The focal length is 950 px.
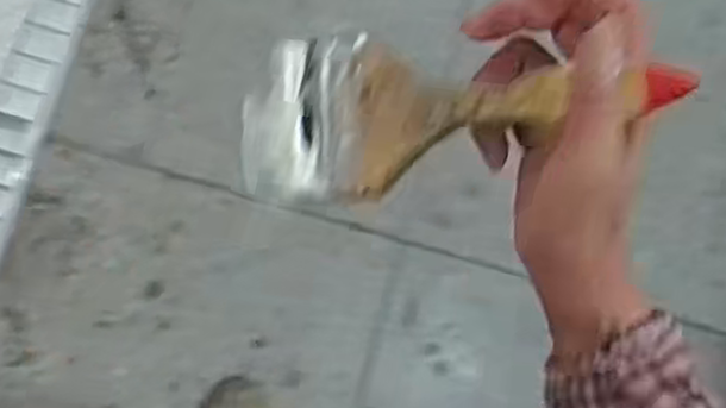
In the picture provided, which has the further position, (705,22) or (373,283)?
(705,22)

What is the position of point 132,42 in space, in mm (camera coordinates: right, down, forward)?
(-297, -209, 1217)

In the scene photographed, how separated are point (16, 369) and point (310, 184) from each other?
898 millimetres

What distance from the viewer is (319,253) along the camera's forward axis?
49.06 inches

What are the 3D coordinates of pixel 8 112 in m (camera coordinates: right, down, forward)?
(-0.182, -0.047, 0.486)

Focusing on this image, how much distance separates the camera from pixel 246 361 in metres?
1.229

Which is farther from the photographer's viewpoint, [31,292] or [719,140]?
[719,140]

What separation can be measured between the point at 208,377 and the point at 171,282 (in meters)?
0.131

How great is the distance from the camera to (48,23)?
19.33 inches

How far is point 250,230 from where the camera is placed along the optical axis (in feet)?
4.023

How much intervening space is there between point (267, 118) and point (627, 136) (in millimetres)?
165

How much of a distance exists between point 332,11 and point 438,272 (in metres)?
0.383

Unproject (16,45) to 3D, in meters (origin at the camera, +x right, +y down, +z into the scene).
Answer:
(-0.178, -0.081, 0.484)

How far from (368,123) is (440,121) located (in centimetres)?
3.4

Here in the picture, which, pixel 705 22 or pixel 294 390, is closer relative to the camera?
pixel 294 390

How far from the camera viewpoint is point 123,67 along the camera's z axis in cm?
121.3

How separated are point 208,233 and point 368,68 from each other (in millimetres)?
840

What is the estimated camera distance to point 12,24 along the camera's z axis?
48.3 cm

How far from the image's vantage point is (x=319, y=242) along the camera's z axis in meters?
1.241

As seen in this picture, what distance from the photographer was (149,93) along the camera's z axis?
48.00 inches

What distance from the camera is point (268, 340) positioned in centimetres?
123.4
